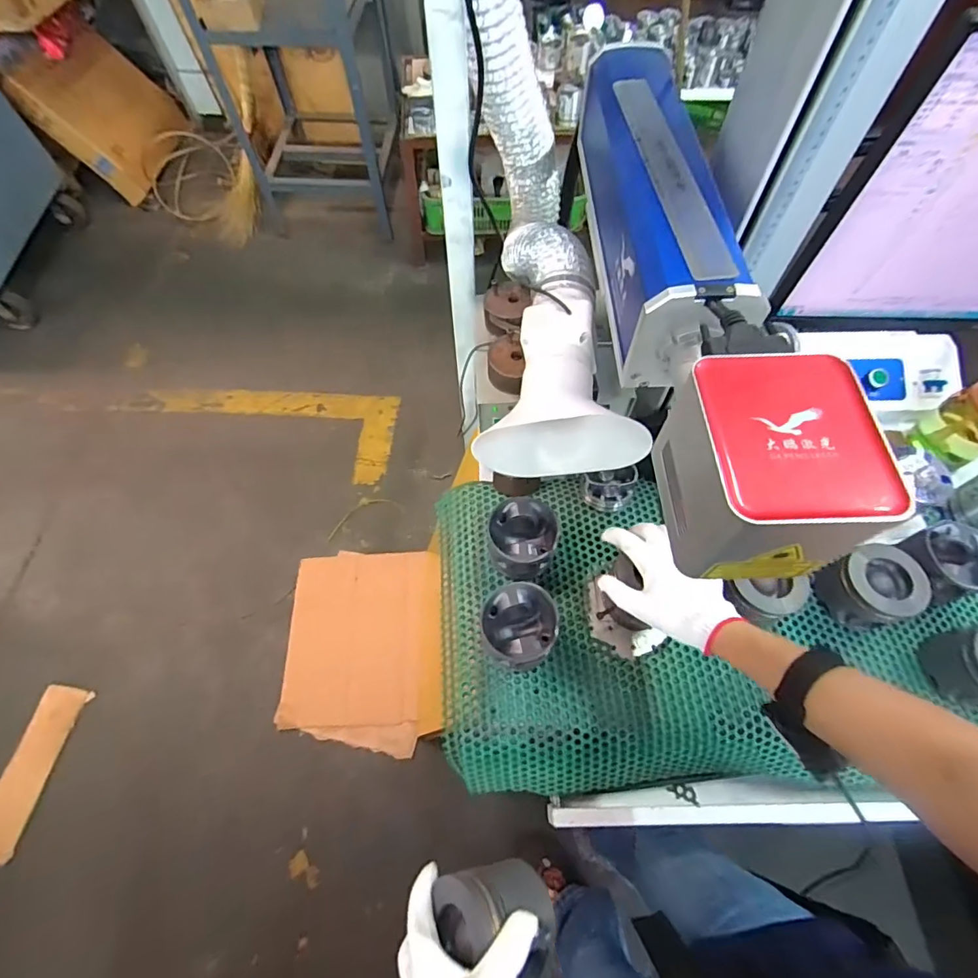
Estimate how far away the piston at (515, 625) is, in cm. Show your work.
Endpoints: (520, 581), (520, 670)
Physical span ≈ 10.6 cm
Apparent span = 670 − 581 = 89 px
Focal length ≈ 500 px
Depth = focal length × physical span / apparent span = 500 × 10.6 / 89 = 59.6 cm
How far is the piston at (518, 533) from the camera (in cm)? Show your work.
Endpoints: (523, 496), (523, 580)
Physical span ≈ 10.9 cm
Apparent span = 580 − 496 = 84 px
Depth = focal length × physical span / apparent span = 500 × 10.9 / 84 = 64.9 cm
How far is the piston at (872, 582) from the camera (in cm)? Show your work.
Endpoints: (812, 586), (932, 587)
Physical span ≈ 14.7 cm
Apparent span = √((932 − 812)² + (587 − 586)²) = 120 px
Depth = focal length × physical span / apparent span = 500 × 14.7 / 120 = 61.2 cm
